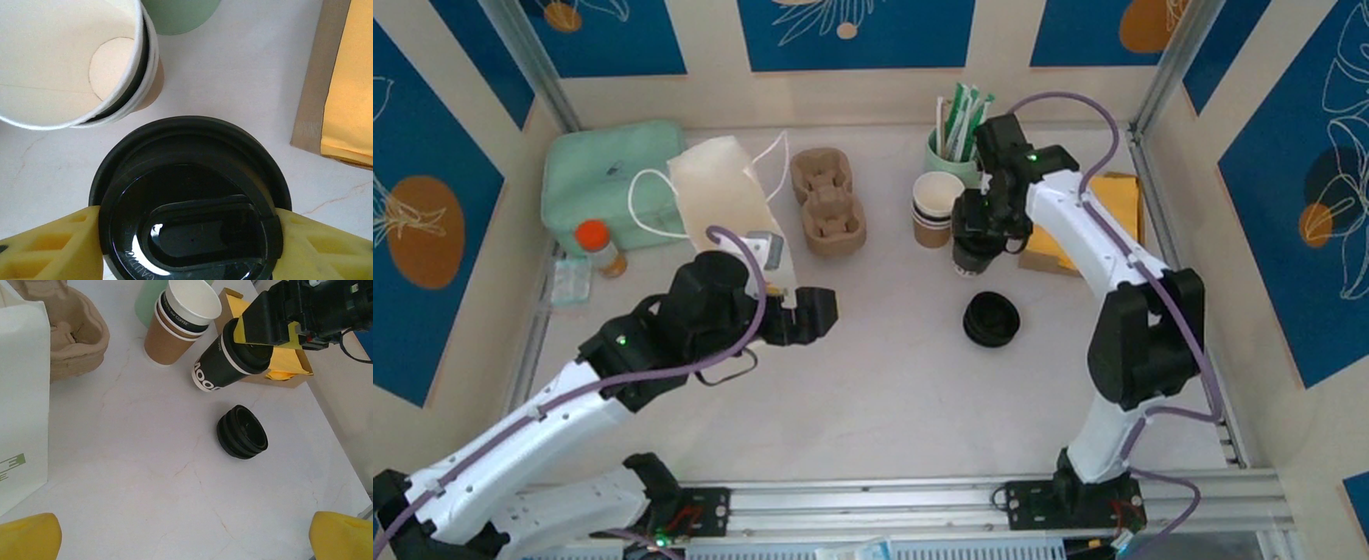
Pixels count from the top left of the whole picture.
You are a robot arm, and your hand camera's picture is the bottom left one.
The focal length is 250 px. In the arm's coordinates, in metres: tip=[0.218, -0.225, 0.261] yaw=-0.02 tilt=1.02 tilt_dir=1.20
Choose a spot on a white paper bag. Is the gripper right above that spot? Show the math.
White paper bag: pixel (8, 407)
Going straight down, the gripper lands at: (83, 549)
Gap right in the picture ~ -0.072 m
Gap up in the picture ~ 0.051 m
Picture right, in the arm's axes = (cos(yaw), sin(yaw)) = (cos(-0.02), sin(-0.02)) = (1.000, -0.020)
Picture up, in the arm's axes = (-sin(yaw), cos(yaw)) = (0.020, 1.000)
Move = gap right * picture right + gap up * picture up = -0.072 * (1.000, -0.020) + 0.051 * (0.020, 1.000) = (-0.071, 0.052) m
New position = tip + move = (0.218, -0.225) + (-0.071, 0.052) = (0.147, -0.173) m
Distance to move = sqrt((-0.071)**2 + 0.052**2) = 0.088 m
Lined up (within 0.02 m)? 0.088 >= 0.02, so no
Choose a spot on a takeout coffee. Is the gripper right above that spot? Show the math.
Takeout coffee: pixel (221, 366)
Going straight down, the gripper lands at: (83, 549)
Gap right in the picture ~ 0.142 m
Gap up in the picture ~ 0.248 m
Picture right, in the arm's axes = (cos(yaw), sin(yaw)) = (cos(-0.02), sin(-0.02)) = (1.000, -0.020)
Picture up, in the arm's axes = (-sin(yaw), cos(yaw)) = (0.020, 1.000)
Move = gap right * picture right + gap up * picture up = 0.142 * (1.000, -0.020) + 0.248 * (0.020, 1.000) = (0.147, 0.245) m
New position = tip + move = (0.218, -0.225) + (0.147, 0.245) = (0.365, 0.020) m
Distance to move = sqrt(0.147**2 + 0.245**2) = 0.286 m
Lined up (within 0.02 m)? 0.286 >= 0.02, so no
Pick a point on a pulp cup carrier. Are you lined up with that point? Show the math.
Pulp cup carrier: pixel (72, 324)
Going straight down, the gripper lands at: (83, 549)
Gap right in the picture ~ -0.068 m
Gap up in the picture ~ 0.273 m
Picture right, in the arm's axes = (cos(yaw), sin(yaw)) = (cos(-0.02), sin(-0.02)) = (1.000, -0.020)
Picture up, in the arm's axes = (-sin(yaw), cos(yaw)) = (0.020, 1.000)
Move = gap right * picture right + gap up * picture up = -0.068 * (1.000, -0.020) + 0.273 * (0.020, 1.000) = (-0.063, 0.274) m
New position = tip + move = (0.218, -0.225) + (-0.063, 0.274) = (0.155, 0.049) m
Distance to move = sqrt((-0.063)**2 + 0.274**2) = 0.281 m
Lined up (within 0.02 m)? 0.281 >= 0.02, so no
